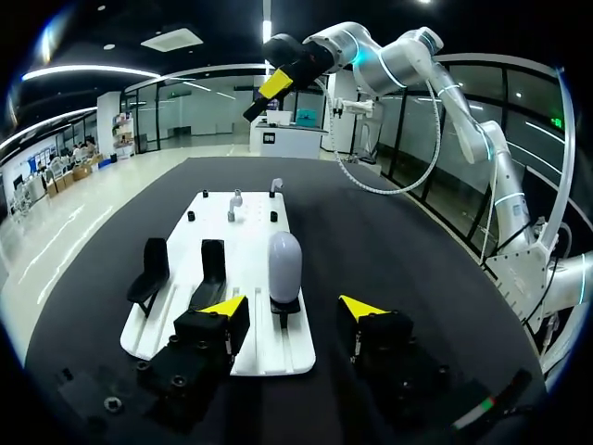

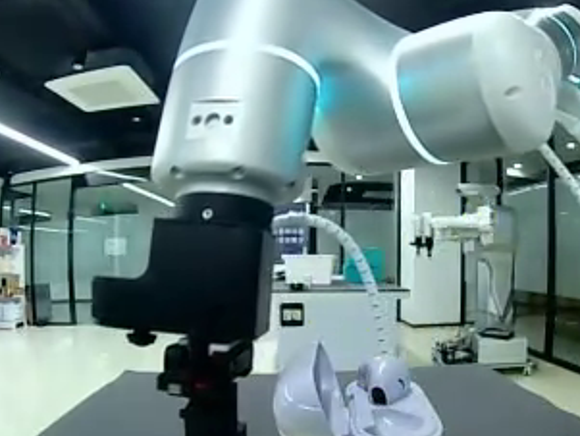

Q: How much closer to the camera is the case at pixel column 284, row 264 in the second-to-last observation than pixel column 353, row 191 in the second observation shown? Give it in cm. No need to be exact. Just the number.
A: 468
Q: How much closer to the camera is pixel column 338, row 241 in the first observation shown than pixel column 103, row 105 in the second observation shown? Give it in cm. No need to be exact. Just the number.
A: 348
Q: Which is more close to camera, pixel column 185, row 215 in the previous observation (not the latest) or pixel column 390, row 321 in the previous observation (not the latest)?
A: pixel column 390, row 321 in the previous observation (not the latest)
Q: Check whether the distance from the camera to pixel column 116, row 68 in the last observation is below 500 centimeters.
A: Yes
